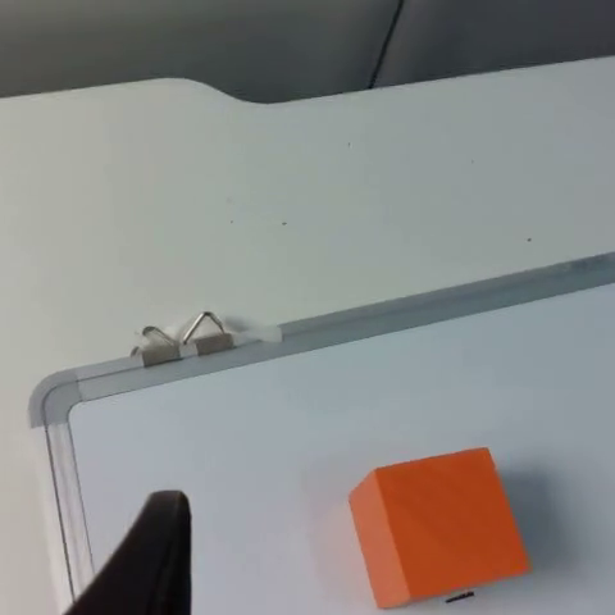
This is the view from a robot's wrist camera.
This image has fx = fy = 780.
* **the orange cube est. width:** 7 centimetres.
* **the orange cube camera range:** 30 centimetres.
